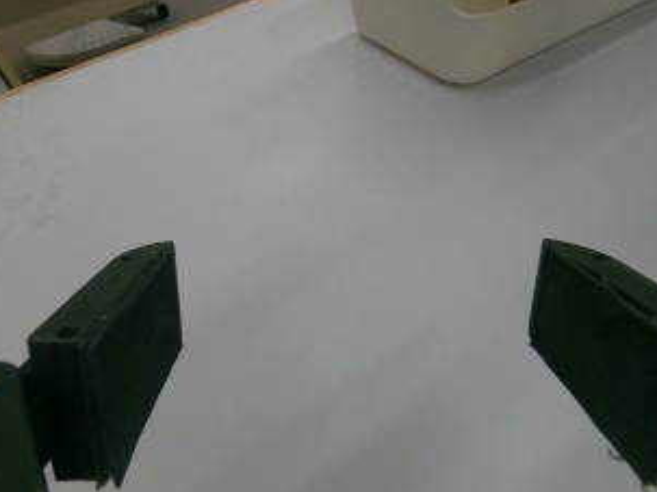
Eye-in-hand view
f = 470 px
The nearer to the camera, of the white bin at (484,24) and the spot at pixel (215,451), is the spot at pixel (215,451).
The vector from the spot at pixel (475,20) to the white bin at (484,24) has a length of 0.7 centimetres.
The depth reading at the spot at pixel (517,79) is 30.6 centimetres.
